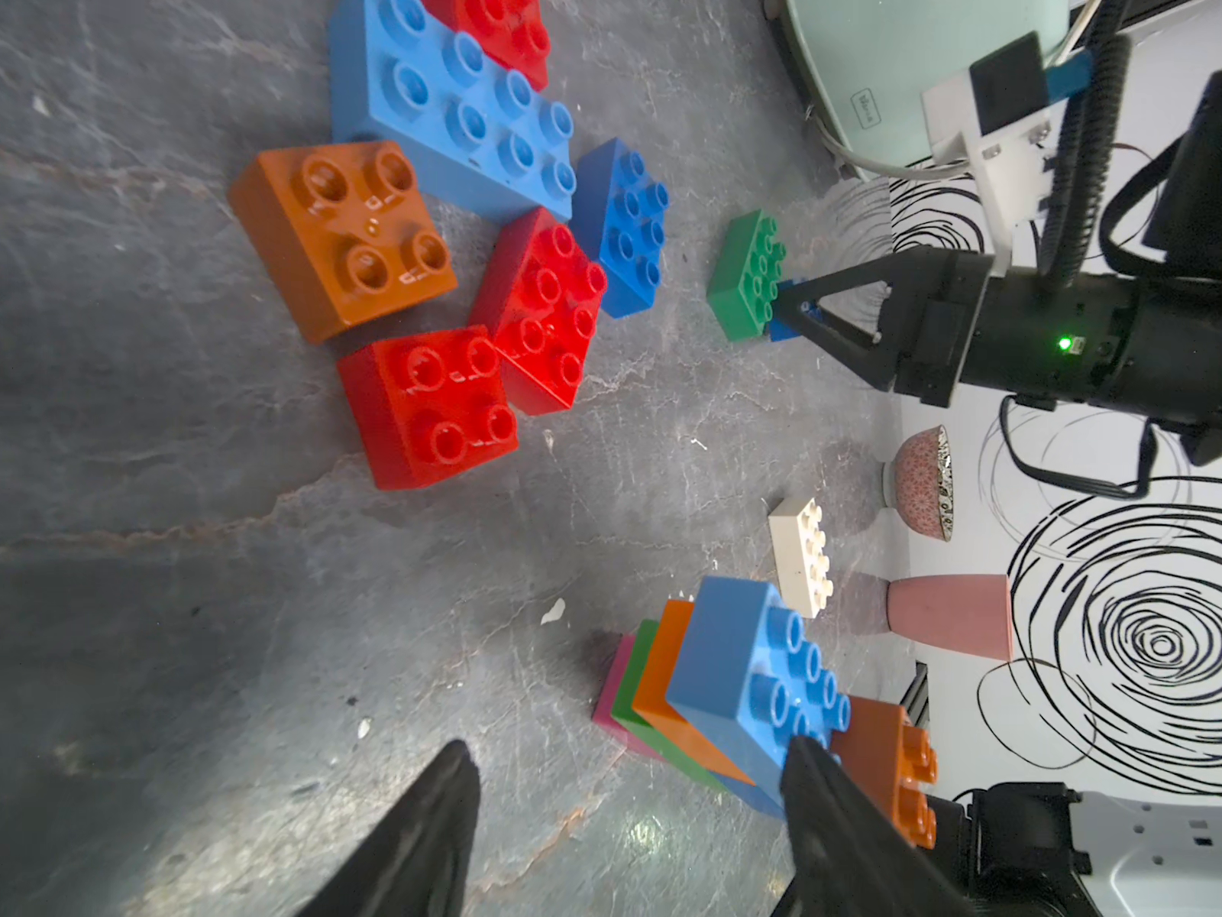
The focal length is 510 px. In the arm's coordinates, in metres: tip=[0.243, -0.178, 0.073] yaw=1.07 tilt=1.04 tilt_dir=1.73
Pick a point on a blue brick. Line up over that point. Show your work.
Blue brick: at (421, 90)
Where the gripper would land: (426, 685)
Offset right in the picture ~ -0.018 m
Offset up in the picture ~ 0.134 m
Picture right, in the arm's axes = (cos(yaw), sin(yaw)) = (cos(1.07), sin(1.07)) = (0.480, 0.877)
Picture up, in the arm's axes = (-sin(yaw), cos(yaw)) = (-0.877, 0.480)
Move = offset right * picture right + offset up * picture up = -0.018 * (0.480, 0.877) + 0.134 * (-0.877, 0.480) = (-0.126, 0.049) m
New position = tip + move = (0.243, -0.178) + (-0.126, 0.049) = (0.117, -0.129) m
Length of the move = sqrt((-0.126)**2 + 0.049**2) = 0.135 m
Lined up before the move (within 0.02 m)? 0.135 >= 0.02, so no
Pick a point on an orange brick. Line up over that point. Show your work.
Orange brick: at (330, 208)
Where the gripper would land: (426, 685)
Offset right in the picture ~ -0.038 m
Offset up in the picture ~ 0.098 m
Picture right, in the arm's axes = (cos(yaw), sin(yaw)) = (cos(1.07), sin(1.07)) = (0.480, 0.877)
Picture up, in the arm's axes = (-sin(yaw), cos(yaw)) = (-0.877, 0.480)
Move = offset right * picture right + offset up * picture up = -0.038 * (0.480, 0.877) + 0.098 * (-0.877, 0.480) = (-0.104, 0.014) m
New position = tip + move = (0.243, -0.178) + (-0.104, 0.014) = (0.139, -0.164) m
Length of the move = sqrt((-0.104)**2 + 0.014**2) = 0.105 m
Lined up before the move (within 0.02 m)? 0.105 >= 0.02, so no
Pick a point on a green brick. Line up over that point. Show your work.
Green brick: at (748, 269)
Where the gripper would land: (426, 685)
Offset right in the picture ~ 0.166 m
Offset up in the picture ~ 0.161 m
Picture right, in the arm's axes = (cos(yaw), sin(yaw)) = (cos(1.07), sin(1.07)) = (0.480, 0.877)
Picture up, in the arm's axes = (-sin(yaw), cos(yaw)) = (-0.877, 0.480)
Move = offset right * picture right + offset up * picture up = 0.166 * (0.480, 0.877) + 0.161 * (-0.877, 0.480) = (-0.062, 0.223) m
New position = tip + move = (0.243, -0.178) + (-0.062, 0.223) = (0.181, 0.045) m
Length of the move = sqrt((-0.062)**2 + 0.223**2) = 0.231 m
Lined up before the move (within 0.02 m)? 0.231 >= 0.02, so no
